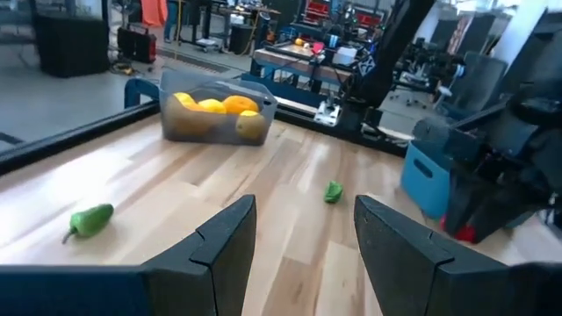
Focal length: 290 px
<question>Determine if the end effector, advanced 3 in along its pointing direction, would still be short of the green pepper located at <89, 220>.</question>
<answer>yes</answer>
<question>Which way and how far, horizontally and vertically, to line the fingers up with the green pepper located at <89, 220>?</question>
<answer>left 7.5 in, down 3.4 in</answer>
